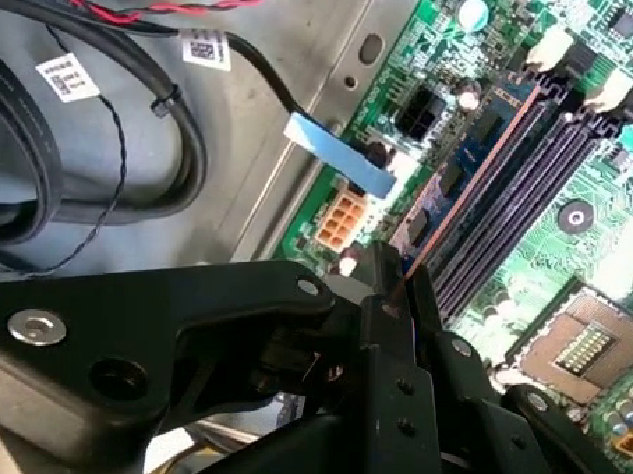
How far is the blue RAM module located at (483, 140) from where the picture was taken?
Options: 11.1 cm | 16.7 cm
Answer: 16.7 cm
